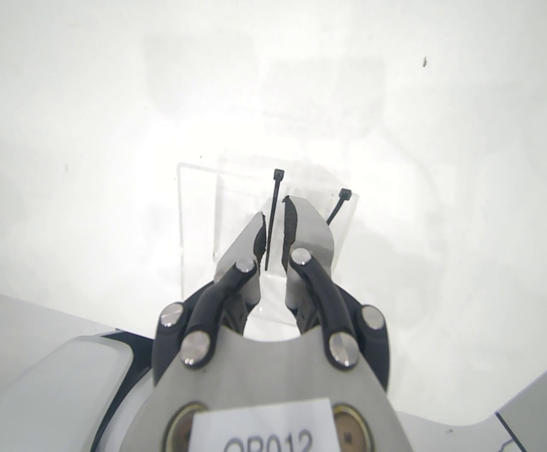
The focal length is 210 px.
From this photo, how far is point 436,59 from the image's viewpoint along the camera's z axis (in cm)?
10.1

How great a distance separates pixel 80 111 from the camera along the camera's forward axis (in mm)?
137

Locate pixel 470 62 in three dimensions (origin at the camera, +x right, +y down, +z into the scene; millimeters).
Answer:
(100, -79, 99)

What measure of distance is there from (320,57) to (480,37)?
78 mm

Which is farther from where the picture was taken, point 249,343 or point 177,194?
point 177,194

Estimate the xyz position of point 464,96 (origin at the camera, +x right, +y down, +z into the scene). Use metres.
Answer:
(0.101, -0.064, 0.104)

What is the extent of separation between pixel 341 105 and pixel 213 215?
0.376 ft

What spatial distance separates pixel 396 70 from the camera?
10.5 centimetres

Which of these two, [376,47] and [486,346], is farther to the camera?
[486,346]

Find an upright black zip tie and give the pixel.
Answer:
(274, 201)

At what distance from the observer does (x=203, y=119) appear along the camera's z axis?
5.03 inches

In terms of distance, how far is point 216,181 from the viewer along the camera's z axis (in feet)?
0.462

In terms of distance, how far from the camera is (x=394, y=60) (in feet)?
0.340

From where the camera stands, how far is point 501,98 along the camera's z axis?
0.336ft

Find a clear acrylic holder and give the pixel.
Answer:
[197, 214]

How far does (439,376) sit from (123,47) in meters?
0.354

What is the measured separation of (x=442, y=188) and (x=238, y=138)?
13.4 centimetres

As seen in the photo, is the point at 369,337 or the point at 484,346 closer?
the point at 369,337

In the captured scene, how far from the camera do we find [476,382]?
0.169 m
